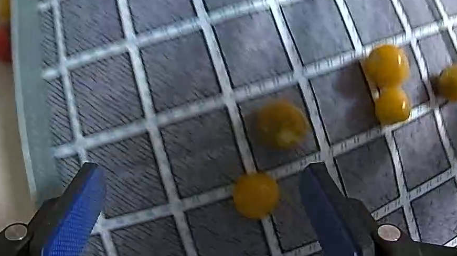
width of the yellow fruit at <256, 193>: 21 mm
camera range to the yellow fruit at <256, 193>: 135 mm
